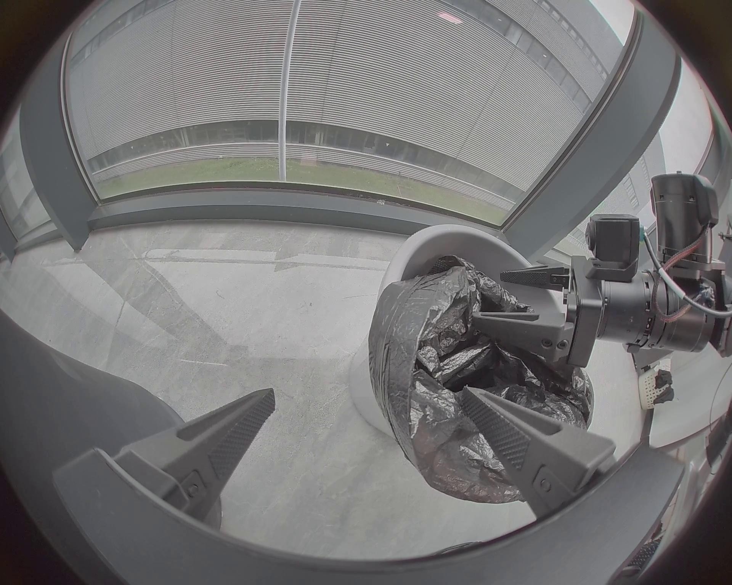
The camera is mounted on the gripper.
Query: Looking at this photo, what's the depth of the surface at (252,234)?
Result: 0.401 meters
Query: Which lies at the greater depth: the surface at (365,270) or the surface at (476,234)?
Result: the surface at (365,270)
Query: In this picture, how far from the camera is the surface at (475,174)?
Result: 0.461 meters
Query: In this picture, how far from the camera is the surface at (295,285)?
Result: 0.370 meters
